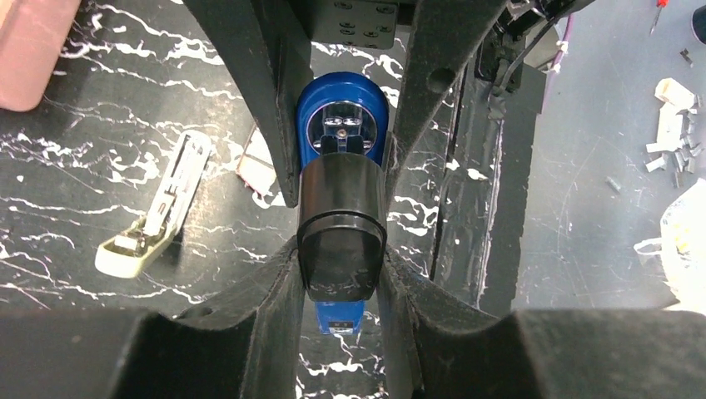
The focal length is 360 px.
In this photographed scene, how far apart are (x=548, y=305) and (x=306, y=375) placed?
0.328 meters

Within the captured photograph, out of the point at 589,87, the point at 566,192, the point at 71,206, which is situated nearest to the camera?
the point at 71,206

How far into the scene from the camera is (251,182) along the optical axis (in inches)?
14.46

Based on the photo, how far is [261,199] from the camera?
37.4cm

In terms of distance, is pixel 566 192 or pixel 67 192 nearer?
pixel 67 192

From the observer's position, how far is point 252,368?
2.65 inches

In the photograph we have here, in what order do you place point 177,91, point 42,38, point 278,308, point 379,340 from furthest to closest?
point 379,340 > point 177,91 > point 42,38 > point 278,308

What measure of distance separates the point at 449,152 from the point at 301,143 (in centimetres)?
34.7

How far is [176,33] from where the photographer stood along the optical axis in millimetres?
365

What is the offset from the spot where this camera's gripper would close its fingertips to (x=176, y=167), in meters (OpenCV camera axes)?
(-0.161, -0.052, 0.197)

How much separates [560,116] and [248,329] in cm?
57.6

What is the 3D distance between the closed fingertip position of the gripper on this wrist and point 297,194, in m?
0.034

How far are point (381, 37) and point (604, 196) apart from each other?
0.527 m

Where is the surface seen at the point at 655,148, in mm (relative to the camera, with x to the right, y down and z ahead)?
(494, -87, 567)

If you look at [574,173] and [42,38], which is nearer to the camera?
[42,38]

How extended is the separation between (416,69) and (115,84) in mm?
348

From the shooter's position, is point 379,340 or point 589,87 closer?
point 379,340

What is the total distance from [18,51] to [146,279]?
0.205m

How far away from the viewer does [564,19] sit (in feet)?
1.764

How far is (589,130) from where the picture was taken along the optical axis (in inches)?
20.86

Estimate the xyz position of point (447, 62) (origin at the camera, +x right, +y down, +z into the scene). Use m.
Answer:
(0.029, -0.040, 0.102)

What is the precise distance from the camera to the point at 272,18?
10.7 centimetres

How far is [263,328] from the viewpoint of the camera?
0.076 meters

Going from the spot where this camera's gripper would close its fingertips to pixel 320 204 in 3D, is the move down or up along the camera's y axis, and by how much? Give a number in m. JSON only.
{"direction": "up", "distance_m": 0.017}

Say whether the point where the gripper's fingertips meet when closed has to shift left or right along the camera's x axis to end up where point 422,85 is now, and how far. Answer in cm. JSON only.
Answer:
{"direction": "right", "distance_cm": 2.6}

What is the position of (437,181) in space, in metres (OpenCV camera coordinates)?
(0.111, -0.026, 0.440)

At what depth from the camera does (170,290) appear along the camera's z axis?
33.9 cm
